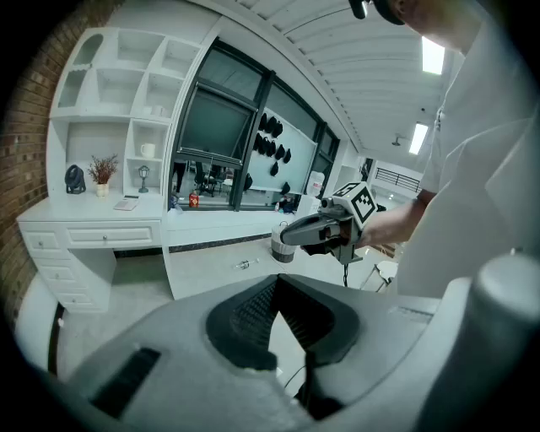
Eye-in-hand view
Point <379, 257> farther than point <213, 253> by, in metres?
Approx. 1.01 m.
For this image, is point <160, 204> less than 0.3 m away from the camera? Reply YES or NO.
NO.
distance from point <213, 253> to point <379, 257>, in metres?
Approx. 3.52 m.
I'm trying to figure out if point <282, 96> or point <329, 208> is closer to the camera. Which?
Point <329, 208>.
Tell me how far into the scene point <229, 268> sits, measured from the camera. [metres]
Approx. 1.35 m.
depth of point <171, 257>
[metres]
Approx. 1.16 m.
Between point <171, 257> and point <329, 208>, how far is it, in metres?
Approx. 1.62 m.
